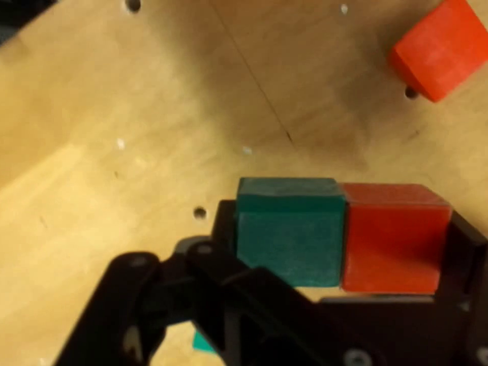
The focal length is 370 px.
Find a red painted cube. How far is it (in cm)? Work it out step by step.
Pixel: (397, 214)
Opposite edges: (345, 238), (445, 239)
Apparent size = √((445 − 345)² + (239 − 238)²) = 100 px
True size ≈ 3.9 cm
Distance from the camera = focal length × true size ÷ apparent size = 370 × 3.9 ÷ 100 = 14.4 cm
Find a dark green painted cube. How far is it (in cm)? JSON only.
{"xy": [288, 207], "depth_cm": 13.9}
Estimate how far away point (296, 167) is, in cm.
24.7
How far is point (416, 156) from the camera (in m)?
0.24
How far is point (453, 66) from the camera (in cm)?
19.4
